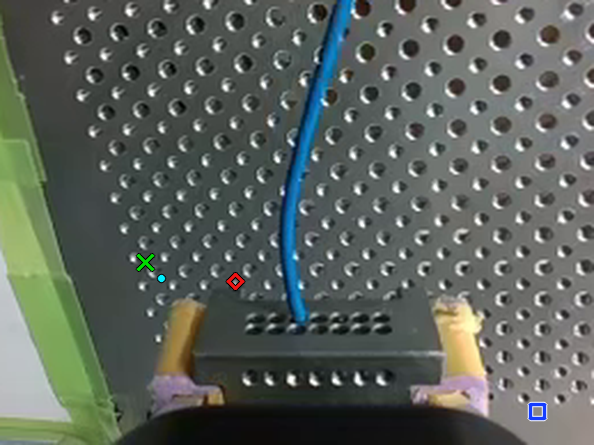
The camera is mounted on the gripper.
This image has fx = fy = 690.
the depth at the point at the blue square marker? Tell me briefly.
I'd say 40.3 cm.
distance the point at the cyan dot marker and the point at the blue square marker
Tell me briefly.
The distance is about 23.6 cm.
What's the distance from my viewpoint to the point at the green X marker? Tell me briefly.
I'd estimate 41.1 cm.
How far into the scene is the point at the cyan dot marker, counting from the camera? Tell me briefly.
Roughly 41.4 cm.
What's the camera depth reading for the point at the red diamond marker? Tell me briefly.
About 40.4 cm from the camera.
